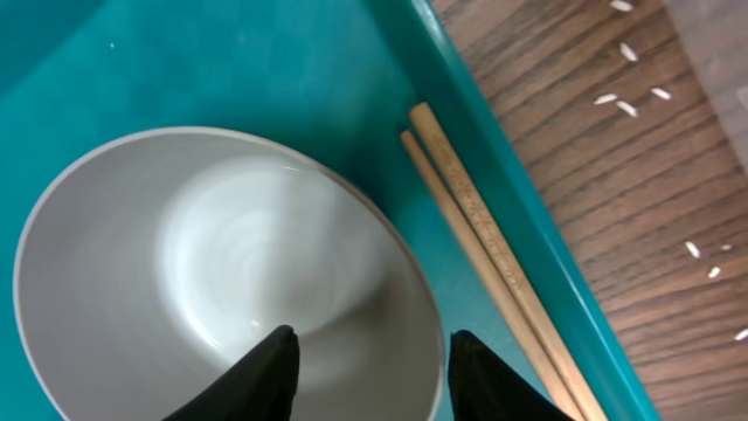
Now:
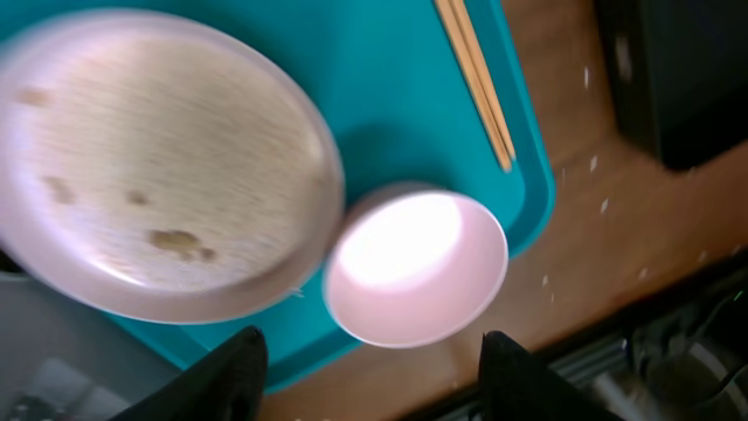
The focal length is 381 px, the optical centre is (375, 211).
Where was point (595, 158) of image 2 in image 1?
out of view
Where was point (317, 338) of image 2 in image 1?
out of view
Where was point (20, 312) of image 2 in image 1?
out of view
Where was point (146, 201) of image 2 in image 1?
out of view
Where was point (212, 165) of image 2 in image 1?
out of view
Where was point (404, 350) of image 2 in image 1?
out of view
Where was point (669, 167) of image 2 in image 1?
out of view
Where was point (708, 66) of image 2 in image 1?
out of view
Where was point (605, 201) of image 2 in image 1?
out of view
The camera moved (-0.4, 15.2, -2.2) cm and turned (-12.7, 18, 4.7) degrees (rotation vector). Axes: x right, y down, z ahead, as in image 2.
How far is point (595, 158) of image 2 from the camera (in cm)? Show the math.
In image 1: out of view, so can't triangulate
Estimated depth ≈ 27.6 cm
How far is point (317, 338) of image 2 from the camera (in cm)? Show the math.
In image 1: out of view, so can't triangulate
Estimated depth ≈ 30.6 cm
